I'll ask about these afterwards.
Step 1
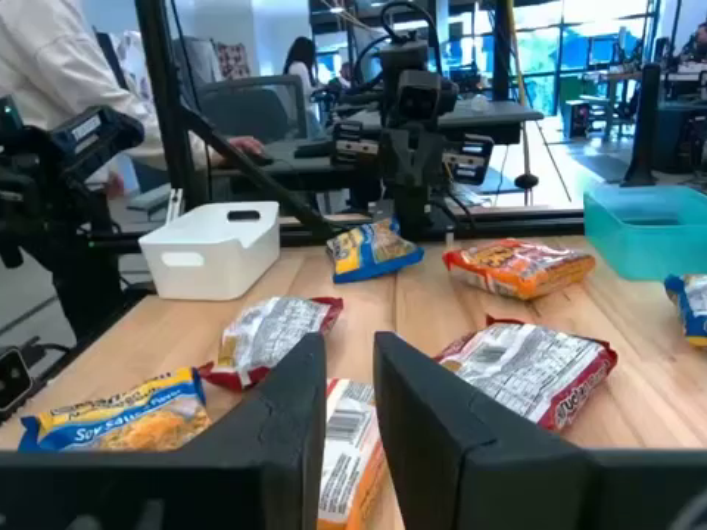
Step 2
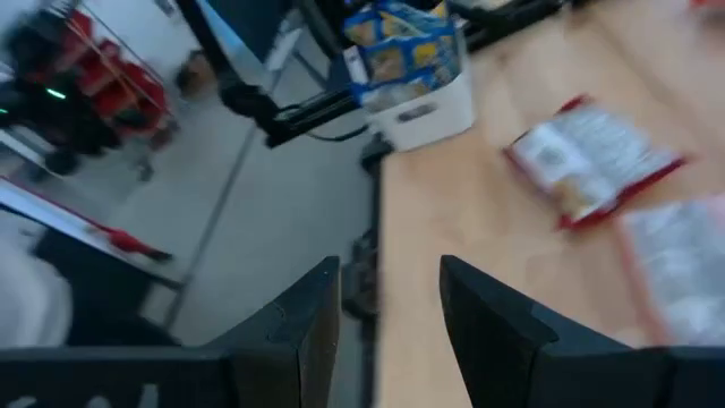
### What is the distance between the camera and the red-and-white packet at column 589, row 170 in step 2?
Approx. 32.4 centimetres.

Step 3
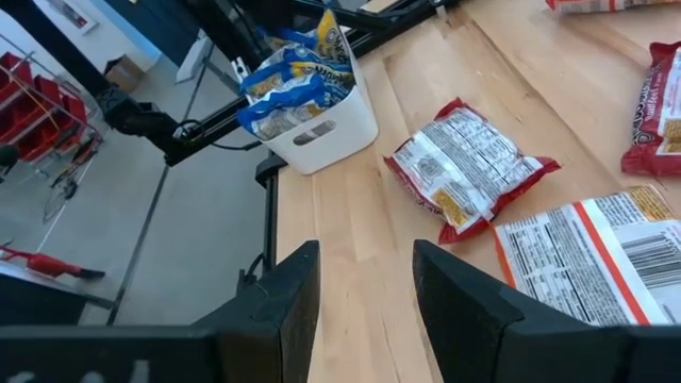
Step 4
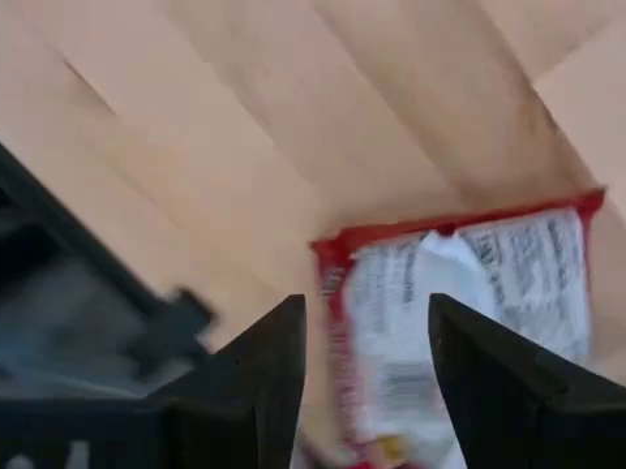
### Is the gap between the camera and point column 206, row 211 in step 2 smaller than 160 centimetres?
No.

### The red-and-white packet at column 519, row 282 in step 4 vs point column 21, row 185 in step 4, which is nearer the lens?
The red-and-white packet at column 519, row 282 in step 4.

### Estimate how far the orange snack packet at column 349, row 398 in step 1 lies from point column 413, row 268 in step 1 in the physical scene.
Approx. 33.9 centimetres.

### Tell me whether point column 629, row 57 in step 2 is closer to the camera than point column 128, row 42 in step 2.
Yes.

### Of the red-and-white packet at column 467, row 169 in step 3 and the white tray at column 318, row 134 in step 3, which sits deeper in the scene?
The white tray.

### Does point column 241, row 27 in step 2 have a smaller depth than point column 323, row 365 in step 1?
No.

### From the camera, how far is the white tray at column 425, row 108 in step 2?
Approx. 47.5 centimetres.

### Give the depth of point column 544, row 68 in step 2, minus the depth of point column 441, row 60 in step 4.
34.2 centimetres.

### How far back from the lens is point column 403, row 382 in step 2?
Approx. 33.5 centimetres.

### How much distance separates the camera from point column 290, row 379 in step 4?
Approx. 8.3 centimetres.

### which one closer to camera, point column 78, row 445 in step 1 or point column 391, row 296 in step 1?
Point column 78, row 445 in step 1.

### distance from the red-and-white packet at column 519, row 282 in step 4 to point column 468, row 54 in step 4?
Approx. 8.8 centimetres.

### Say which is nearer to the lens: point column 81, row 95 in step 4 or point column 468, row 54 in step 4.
Point column 468, row 54 in step 4.

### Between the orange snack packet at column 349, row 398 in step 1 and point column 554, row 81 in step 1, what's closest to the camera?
The orange snack packet at column 349, row 398 in step 1.

